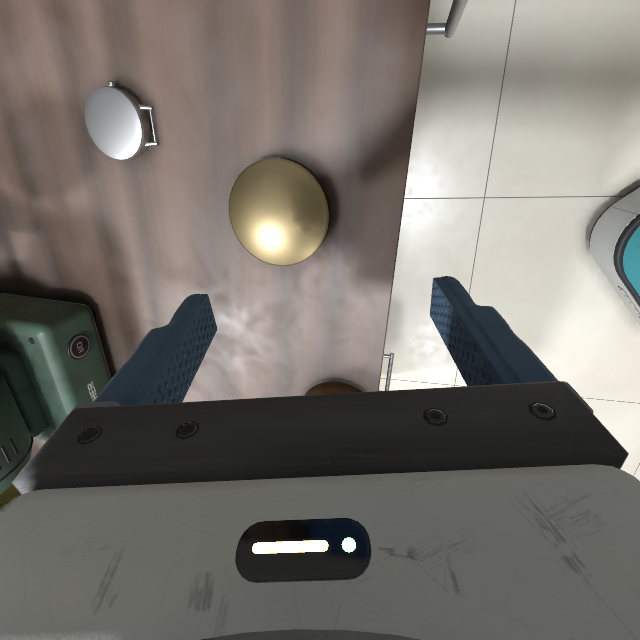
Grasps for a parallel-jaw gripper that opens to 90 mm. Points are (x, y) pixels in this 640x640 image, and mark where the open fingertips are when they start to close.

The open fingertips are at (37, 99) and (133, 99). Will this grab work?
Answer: No

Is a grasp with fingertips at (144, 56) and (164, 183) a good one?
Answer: No

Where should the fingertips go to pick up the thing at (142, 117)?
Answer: [[114, 61], [131, 177]]

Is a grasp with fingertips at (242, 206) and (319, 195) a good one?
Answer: No

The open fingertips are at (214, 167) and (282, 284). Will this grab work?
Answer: No

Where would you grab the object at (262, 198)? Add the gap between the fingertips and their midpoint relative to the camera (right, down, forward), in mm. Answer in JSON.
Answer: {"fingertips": [[248, 146], [311, 272]], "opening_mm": 90, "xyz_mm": [-26, -72, 235]}

